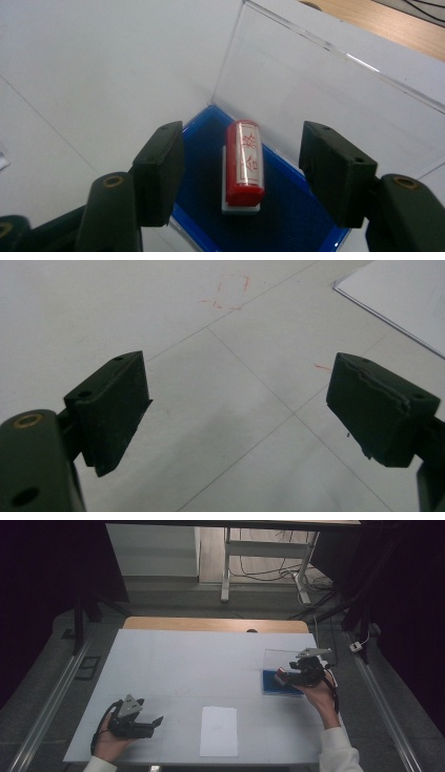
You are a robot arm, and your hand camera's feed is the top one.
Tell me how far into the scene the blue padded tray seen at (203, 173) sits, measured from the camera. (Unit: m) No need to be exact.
0.16
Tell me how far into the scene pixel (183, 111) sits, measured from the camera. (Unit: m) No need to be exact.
0.21
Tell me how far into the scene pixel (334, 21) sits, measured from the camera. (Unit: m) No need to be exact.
0.26
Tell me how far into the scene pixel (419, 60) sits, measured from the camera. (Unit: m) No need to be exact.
0.24
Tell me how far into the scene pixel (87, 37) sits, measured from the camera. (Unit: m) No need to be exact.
0.25
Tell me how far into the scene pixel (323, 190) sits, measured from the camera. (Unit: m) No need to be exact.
0.09
